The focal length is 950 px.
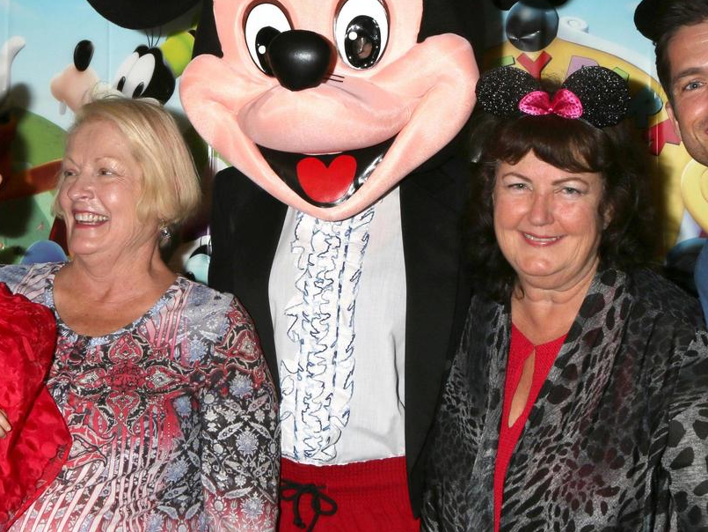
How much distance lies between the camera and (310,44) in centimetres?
171

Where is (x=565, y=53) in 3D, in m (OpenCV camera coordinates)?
(0.59, -0.59, 2.65)

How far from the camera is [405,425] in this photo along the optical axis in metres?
1.86

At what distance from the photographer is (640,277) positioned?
5.30 feet

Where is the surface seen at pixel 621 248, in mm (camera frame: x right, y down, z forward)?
(452, -29, 1621)

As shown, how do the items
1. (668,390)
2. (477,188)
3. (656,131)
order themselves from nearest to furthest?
(668,390), (477,188), (656,131)

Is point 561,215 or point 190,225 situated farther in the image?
point 190,225

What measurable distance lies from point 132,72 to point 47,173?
411mm

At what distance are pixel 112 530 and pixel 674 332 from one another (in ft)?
3.09

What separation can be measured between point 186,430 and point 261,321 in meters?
0.41

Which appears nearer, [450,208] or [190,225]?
[450,208]

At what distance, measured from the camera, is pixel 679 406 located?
4.83 ft

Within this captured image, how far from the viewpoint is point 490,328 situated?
5.66 feet

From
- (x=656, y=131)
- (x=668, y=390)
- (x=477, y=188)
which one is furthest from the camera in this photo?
(x=656, y=131)

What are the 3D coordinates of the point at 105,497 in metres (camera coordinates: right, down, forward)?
(-0.39, 0.37, 1.50)

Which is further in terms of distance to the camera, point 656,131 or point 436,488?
point 656,131

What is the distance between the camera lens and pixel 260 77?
1.92m

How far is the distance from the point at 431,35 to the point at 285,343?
2.21ft

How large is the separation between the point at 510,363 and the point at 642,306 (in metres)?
0.25

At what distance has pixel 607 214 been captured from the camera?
1.61m

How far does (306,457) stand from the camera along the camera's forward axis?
1.87m

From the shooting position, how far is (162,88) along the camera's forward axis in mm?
2829

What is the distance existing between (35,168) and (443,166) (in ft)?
4.84
